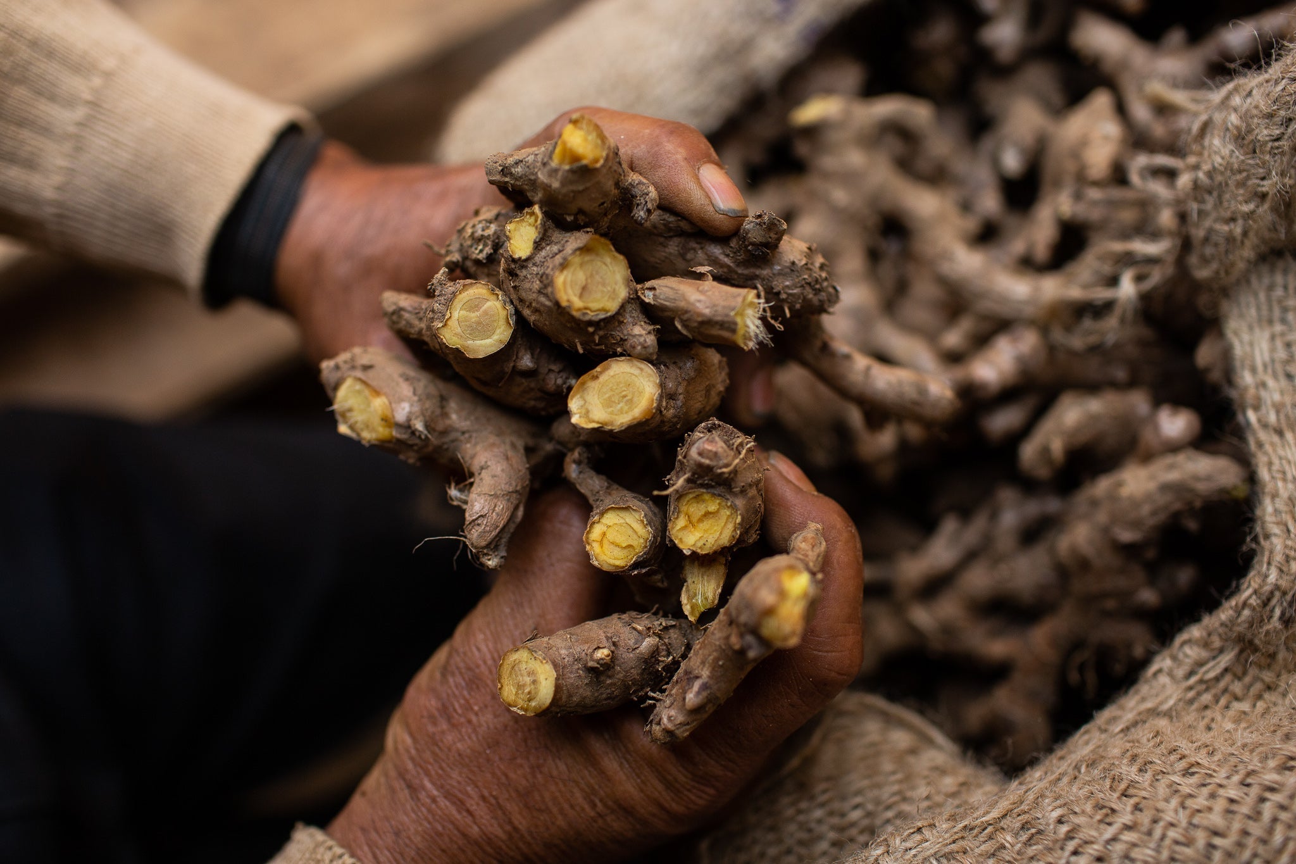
Operator: From the image, estimate how long the black wristband really is.
(1) 0.02 m
(2) 0.01 m
(3) 0.04 m
(4) 0.07 m
Robot: (4)
Operator: gripper aperture needed for the black wristband? No need to be exact.
Robot: 0.02 m
Operator: distance camera the black wristband
(1) 0.37 m
(2) 0.74 m
(3) 0.10 m
(4) 0.19 m
Robot: (1)
